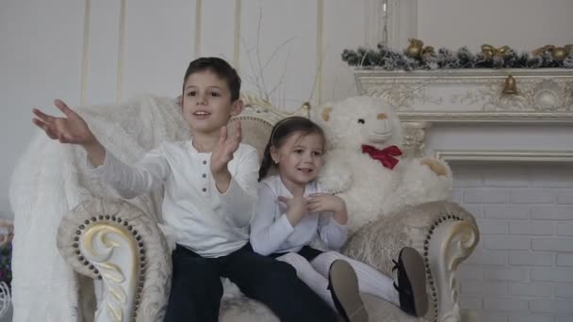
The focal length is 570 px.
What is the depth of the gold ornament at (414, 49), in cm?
243.4
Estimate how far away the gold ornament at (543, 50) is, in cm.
242.6
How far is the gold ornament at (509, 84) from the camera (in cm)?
240.8
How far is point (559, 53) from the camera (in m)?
2.379
